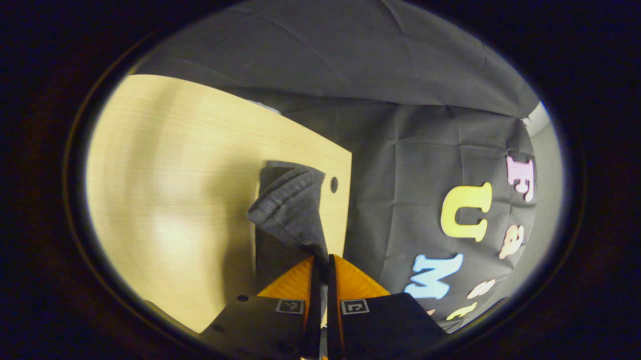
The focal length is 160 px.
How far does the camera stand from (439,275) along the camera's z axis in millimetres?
484

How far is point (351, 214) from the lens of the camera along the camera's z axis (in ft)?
2.35

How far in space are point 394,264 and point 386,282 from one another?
13.0 cm

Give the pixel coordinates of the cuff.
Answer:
[290, 210]

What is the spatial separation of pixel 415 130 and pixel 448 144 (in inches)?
6.80

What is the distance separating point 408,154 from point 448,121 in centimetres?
29.0

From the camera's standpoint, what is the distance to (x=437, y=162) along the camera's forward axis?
548 millimetres

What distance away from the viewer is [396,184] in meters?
0.63

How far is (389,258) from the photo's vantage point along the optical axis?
61.5cm

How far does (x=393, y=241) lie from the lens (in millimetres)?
617

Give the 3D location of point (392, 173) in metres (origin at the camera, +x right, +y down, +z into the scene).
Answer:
(0.308, -0.054, 0.640)

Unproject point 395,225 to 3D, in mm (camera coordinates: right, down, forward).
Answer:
(323, 202, 620)

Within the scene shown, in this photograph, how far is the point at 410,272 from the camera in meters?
0.56

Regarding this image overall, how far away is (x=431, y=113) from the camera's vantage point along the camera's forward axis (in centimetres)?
53.9

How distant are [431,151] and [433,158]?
0.04 m
